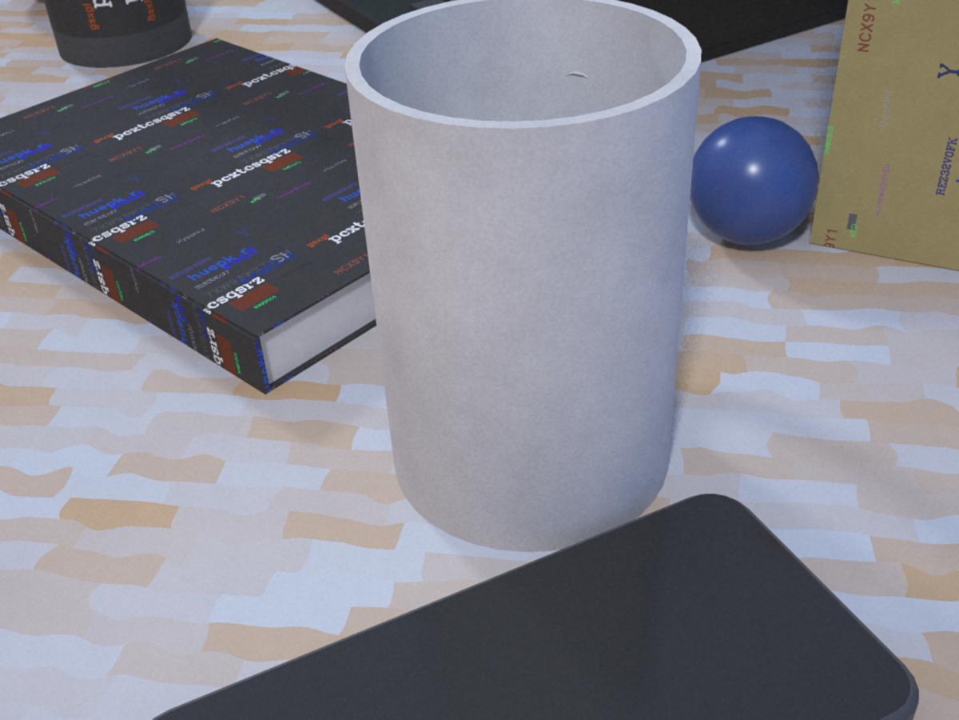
the ball located at (754, 180)–the mug located at (527, 257) distance: 15.7 centimeters
the mug located at (527, 257) distance from viewpoint: 21.5 centimeters
depth reading for the ball located at (754, 180): 34.6 centimeters
distance camera to point (580, 449): 24.7 centimeters
